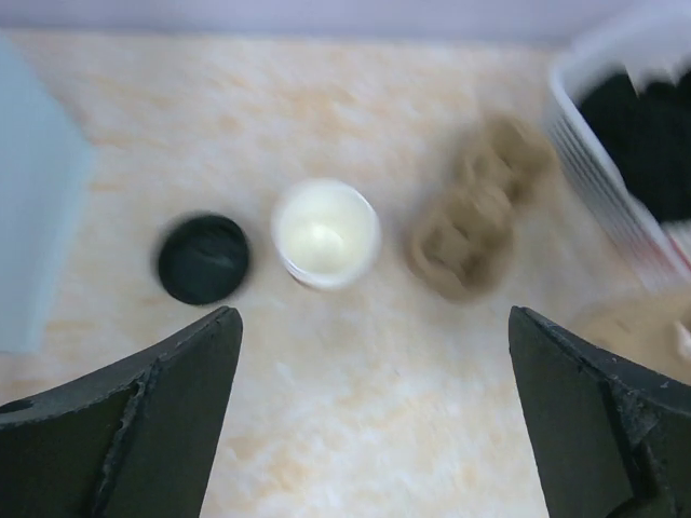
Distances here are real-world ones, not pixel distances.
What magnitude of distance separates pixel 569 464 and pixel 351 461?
0.407 metres

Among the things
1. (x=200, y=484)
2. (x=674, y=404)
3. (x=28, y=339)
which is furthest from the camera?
(x=28, y=339)

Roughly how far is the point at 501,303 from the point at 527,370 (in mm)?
428

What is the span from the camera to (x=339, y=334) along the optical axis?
0.499 metres

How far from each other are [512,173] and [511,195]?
0.032 meters

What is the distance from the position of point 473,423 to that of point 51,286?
1.481ft

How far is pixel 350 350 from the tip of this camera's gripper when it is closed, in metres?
0.356

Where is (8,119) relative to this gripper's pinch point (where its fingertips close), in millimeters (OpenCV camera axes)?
(-252, -120, 200)

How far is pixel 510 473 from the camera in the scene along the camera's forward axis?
1.608 feet

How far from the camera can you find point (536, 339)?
0.398 feet

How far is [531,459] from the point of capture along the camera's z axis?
497 mm

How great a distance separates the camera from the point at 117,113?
0.519 m

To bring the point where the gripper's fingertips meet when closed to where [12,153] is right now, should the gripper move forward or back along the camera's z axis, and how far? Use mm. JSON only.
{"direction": "forward", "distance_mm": 213}

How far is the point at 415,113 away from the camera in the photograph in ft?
1.890

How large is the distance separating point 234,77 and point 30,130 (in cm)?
23.5

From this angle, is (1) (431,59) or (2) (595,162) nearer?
(2) (595,162)

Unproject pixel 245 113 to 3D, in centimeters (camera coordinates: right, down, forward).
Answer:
(-11.4, -16.6, 54.2)

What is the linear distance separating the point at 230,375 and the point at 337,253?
0.881 feet

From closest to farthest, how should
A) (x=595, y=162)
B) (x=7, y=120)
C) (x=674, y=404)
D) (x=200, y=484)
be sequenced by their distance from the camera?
(x=674, y=404)
(x=200, y=484)
(x=7, y=120)
(x=595, y=162)

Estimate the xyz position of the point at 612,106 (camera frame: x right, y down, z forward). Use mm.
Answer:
(306, -175, 513)

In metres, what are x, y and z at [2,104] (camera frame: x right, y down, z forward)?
(-0.241, -0.109, 0.340)

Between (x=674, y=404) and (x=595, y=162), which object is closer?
(x=674, y=404)

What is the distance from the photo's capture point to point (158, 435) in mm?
95

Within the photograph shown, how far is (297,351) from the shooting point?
19.23 inches

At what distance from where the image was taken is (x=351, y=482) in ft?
1.528

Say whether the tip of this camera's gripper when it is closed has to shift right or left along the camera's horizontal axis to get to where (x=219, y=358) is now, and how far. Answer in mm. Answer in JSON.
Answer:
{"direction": "left", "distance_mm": 44}

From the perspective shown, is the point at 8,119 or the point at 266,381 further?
the point at 266,381
